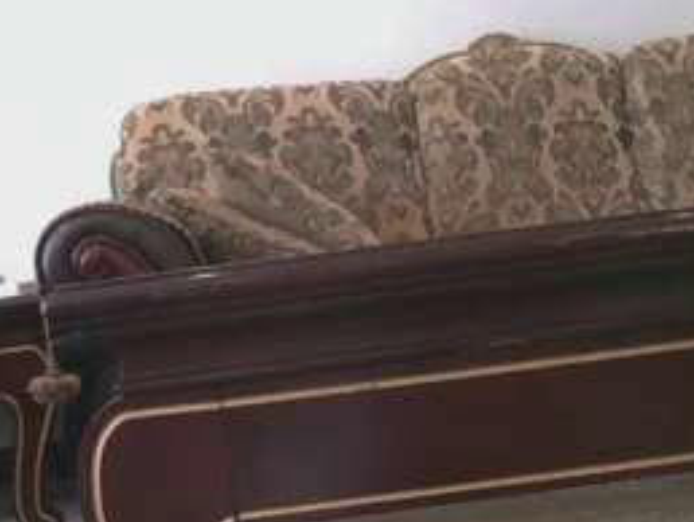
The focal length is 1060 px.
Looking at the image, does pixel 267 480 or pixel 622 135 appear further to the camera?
pixel 622 135

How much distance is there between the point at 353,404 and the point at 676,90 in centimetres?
214.3

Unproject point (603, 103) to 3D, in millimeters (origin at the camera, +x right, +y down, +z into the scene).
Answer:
(634, -385, 2760)

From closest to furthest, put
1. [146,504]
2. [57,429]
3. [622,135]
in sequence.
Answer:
[146,504]
[57,429]
[622,135]

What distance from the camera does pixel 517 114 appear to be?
2718 millimetres

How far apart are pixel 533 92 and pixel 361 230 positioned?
0.75m

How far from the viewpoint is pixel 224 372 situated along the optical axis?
82.0 cm

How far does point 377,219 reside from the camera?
263.5 centimetres

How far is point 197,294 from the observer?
789 mm

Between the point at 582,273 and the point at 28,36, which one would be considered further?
the point at 28,36

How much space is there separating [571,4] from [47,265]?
1.74 metres

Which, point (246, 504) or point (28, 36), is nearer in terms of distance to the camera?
point (246, 504)

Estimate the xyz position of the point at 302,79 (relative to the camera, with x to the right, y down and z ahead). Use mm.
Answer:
(-127, -491, 2972)

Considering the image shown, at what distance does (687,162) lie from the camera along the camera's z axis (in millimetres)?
2708

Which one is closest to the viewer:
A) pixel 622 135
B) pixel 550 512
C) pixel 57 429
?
pixel 550 512

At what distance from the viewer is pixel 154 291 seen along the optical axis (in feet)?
2.56

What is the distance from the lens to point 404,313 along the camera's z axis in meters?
0.83

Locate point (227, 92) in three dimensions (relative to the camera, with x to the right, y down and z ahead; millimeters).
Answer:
(-304, -416, 2693)

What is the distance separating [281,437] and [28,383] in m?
1.38

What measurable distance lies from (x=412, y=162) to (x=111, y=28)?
0.92 m

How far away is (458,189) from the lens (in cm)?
267.7

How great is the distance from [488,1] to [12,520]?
1.86 meters

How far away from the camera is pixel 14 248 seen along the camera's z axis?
9.457ft
